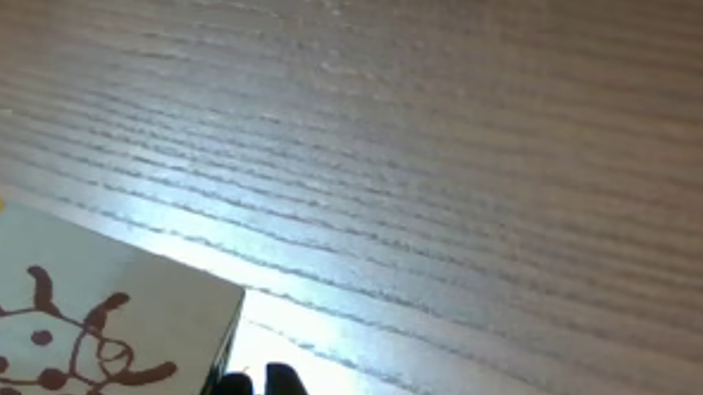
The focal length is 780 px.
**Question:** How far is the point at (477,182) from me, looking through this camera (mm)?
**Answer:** 205 mm.

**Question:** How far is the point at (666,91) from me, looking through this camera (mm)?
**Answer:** 195 mm.

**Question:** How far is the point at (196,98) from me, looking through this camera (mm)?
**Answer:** 205 mm.

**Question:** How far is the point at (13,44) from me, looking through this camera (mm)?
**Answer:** 205 mm.

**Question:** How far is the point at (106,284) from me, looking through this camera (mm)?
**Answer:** 96 mm.

